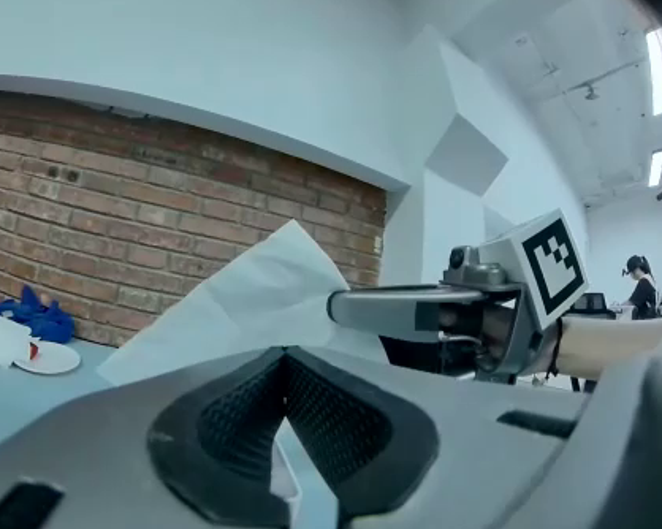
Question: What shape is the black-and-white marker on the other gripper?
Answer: Square

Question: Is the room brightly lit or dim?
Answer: Brightly lit

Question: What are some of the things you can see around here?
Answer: Gripper jaws, a white sheet, a plate, blue fabric, a person

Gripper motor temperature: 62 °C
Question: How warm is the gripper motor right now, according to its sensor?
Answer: 62 °C

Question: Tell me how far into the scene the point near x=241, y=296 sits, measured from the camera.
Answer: 0.151m

